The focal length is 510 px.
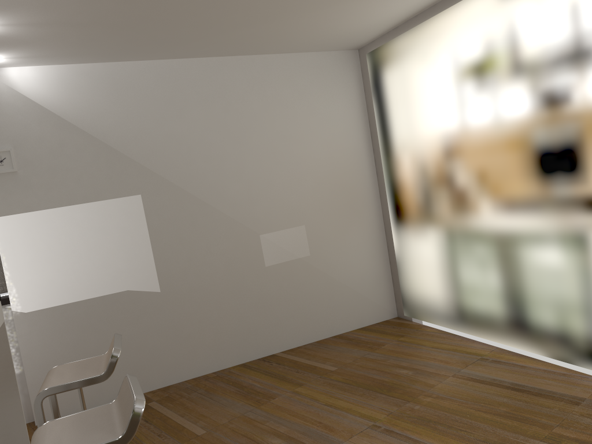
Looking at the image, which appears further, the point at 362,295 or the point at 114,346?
the point at 362,295

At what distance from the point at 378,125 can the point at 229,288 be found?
212 cm

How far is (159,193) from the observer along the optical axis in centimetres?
436

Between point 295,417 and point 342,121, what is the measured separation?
2.86m

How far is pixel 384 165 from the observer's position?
502 cm

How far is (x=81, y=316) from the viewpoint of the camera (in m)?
4.12

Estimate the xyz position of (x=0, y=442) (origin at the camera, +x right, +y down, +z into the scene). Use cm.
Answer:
(-198, 147, 342)

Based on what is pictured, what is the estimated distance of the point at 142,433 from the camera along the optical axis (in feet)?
11.7

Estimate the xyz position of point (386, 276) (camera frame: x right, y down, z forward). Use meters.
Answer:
(0.93, 0.56, 5.28)

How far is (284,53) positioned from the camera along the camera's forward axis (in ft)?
15.8

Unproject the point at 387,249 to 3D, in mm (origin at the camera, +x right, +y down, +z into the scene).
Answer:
(937, 283, 5277)

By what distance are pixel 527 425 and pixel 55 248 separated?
352 centimetres

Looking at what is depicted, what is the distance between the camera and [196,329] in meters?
4.49

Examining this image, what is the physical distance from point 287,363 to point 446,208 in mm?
1905

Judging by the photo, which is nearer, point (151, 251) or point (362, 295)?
point (151, 251)

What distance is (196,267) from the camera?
4.49m

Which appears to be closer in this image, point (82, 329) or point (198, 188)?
point (82, 329)

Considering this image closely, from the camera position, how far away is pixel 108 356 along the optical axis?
2784 millimetres

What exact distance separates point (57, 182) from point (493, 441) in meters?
3.54

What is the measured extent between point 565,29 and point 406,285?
2711 millimetres

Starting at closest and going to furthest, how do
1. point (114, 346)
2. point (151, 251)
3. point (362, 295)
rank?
1. point (114, 346)
2. point (151, 251)
3. point (362, 295)

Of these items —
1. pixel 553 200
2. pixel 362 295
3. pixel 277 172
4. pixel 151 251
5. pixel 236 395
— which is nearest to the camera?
pixel 553 200

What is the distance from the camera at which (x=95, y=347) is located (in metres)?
4.16
